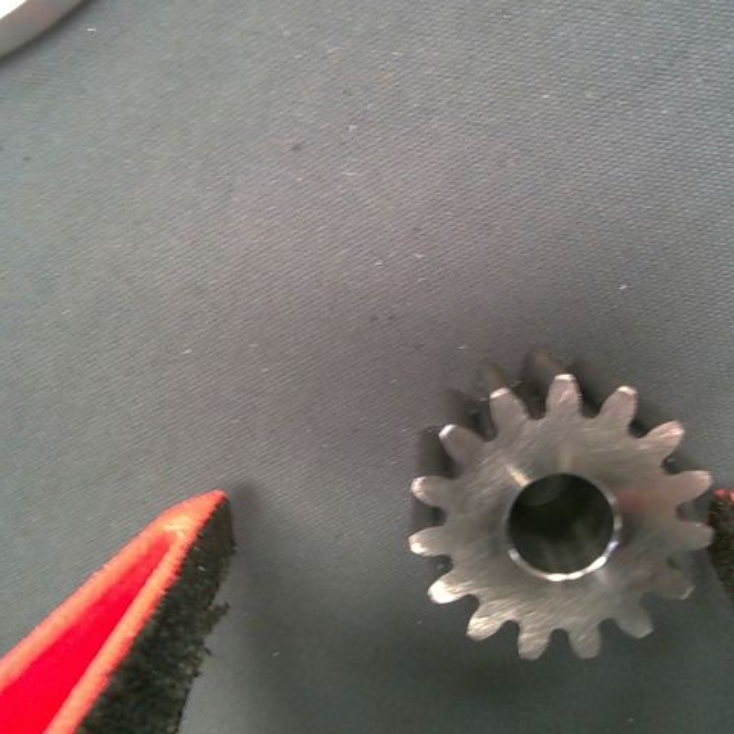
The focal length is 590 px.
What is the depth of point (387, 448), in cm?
10.2
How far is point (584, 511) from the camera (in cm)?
8.8
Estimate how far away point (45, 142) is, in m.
0.094
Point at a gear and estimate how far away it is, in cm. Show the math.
Pixel: (561, 528)
Opposite edges: (517, 622), (608, 397)
Apparent span = √((608 − 517)² + (622 − 397)²) = 243 px
Physical span ≈ 3.4 cm
Depth = focal length × physical span / apparent span = 590 × 3.4 / 243 = 8.3 cm
